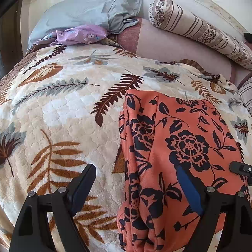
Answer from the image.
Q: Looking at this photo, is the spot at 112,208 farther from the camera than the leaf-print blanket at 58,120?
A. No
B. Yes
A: A
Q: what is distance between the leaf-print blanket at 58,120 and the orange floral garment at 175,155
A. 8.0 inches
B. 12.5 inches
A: A
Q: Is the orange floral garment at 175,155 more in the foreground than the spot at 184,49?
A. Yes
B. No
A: A
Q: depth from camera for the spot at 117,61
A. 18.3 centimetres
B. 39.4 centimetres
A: B
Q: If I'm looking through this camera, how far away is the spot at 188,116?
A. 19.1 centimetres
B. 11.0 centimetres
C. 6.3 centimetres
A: A
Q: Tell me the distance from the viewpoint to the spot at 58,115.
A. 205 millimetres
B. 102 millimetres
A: A
